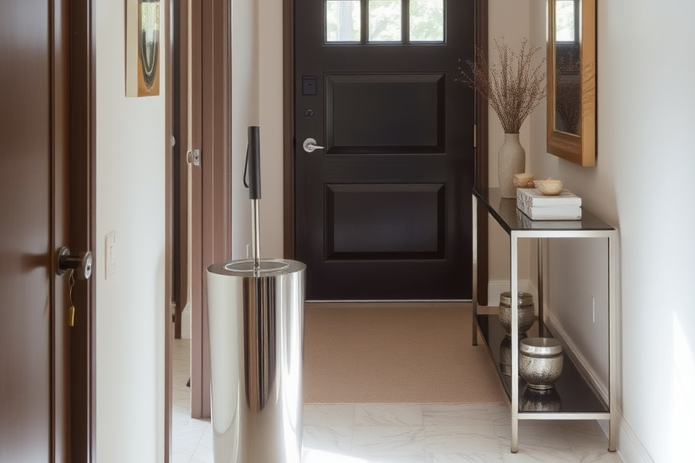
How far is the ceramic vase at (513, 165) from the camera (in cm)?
416.0
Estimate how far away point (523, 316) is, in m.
3.906
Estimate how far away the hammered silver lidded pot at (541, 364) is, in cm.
329.5
